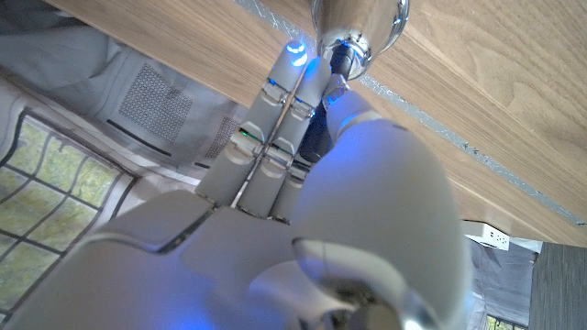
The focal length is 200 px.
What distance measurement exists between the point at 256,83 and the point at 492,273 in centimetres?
94.7

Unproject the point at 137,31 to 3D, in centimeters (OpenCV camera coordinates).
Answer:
(-27.4, -22.3, 34.9)

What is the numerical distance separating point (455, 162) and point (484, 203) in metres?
0.229

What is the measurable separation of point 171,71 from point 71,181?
25.4 centimetres

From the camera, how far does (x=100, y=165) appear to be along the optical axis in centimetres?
34.5

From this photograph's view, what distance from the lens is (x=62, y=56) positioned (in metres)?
0.360

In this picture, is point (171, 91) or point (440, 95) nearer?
point (440, 95)

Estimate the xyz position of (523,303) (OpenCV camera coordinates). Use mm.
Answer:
(755, 407, 680)

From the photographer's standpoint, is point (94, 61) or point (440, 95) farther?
point (94, 61)

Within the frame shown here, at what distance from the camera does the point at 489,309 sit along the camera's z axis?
2.192 ft

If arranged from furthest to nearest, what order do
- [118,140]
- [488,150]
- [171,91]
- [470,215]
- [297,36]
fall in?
[470,215], [171,91], [118,140], [488,150], [297,36]

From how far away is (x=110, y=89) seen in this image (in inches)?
15.33

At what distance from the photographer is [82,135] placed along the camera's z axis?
1.134ft

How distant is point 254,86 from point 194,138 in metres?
0.169

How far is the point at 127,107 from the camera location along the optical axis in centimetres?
39.4

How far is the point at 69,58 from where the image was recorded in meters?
0.367

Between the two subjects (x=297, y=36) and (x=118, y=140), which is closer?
(x=297, y=36)

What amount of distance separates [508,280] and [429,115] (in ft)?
2.615

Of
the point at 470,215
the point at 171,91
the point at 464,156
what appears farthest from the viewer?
the point at 470,215

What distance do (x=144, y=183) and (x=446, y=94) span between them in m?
0.497

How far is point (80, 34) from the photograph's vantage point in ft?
1.252

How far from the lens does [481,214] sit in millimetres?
582

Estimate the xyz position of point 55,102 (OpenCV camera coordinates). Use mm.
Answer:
(-404, -108, 340)
